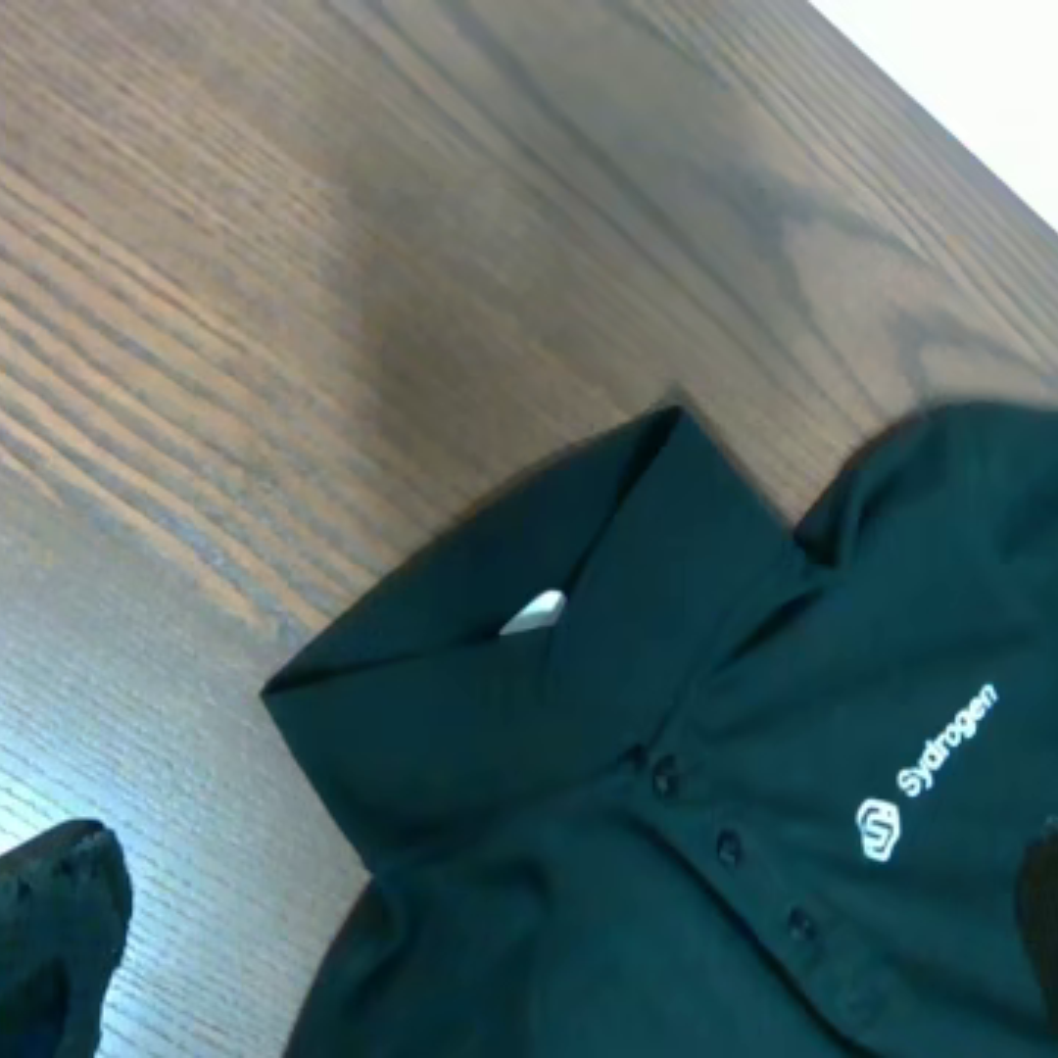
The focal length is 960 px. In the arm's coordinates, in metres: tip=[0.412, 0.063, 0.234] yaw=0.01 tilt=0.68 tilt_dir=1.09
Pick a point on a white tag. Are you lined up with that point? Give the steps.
White tag: at (542, 612)
Going straight down, the gripper lands at: (314, 716)
Gap right in the picture ~ 0.080 m
Gap up in the picture ~ 0.037 m
Picture right, in the arm's axes = (cos(yaw), sin(yaw)) = (cos(0.01), sin(0.01)) = (1.000, 0.010)
Picture up, in the arm's axes = (-sin(yaw), cos(yaw)) = (-0.010, 1.000)
Move = gap right * picture right + gap up * picture up = 0.080 * (1.000, 0.010) + 0.037 * (-0.010, 1.000) = (0.080, 0.038) m
Goal = tip + move = (0.412, 0.063) + (0.080, 0.038) = (0.492, 0.101) m
Distance to move = sqrt(0.080**2 + 0.038**2) = 0.089 m
Lined up (within 0.02 m)? 0.089 >= 0.02, so no
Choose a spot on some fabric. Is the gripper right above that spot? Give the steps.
Fabric: at (692, 803)
Going straight down, the gripper lands at: (314, 716)
Gap right in the picture ~ 0.139 m
Gap up in the picture ~ -0.033 m
Picture right, in the arm's axes = (cos(yaw), sin(yaw)) = (cos(0.01), sin(0.01)) = (1.000, 0.010)
Picture up, in the arm's axes = (-sin(yaw), cos(yaw)) = (-0.010, 1.000)
Move = gap right * picture right + gap up * picture up = 0.139 * (1.000, 0.010) + (-0.033) * (-0.010, 1.000) = (0.139, -0.032) m
Goal = tip + move = (0.412, 0.063) + (0.139, -0.032) = (0.551, 0.031) m
Distance to move = sqrt(0.139**2 + (-0.032)**2) = 0.143 m
Lined up (within 0.02 m)? 0.143 >= 0.02, so no
